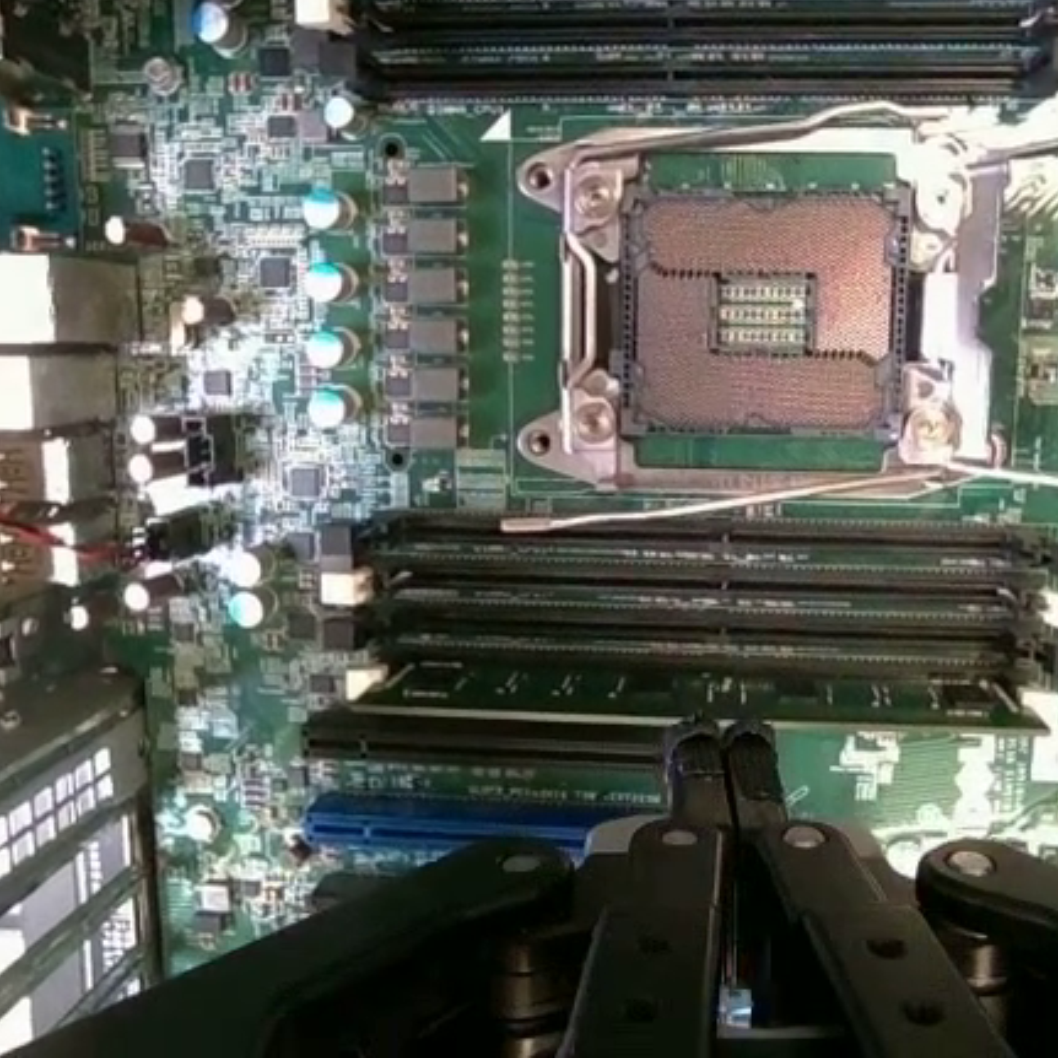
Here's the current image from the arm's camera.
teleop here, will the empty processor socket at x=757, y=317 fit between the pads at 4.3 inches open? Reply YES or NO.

YES.

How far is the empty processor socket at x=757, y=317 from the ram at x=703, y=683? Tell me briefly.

The distance from the empty processor socket at x=757, y=317 to the ram at x=703, y=683 is 3.1 inches.

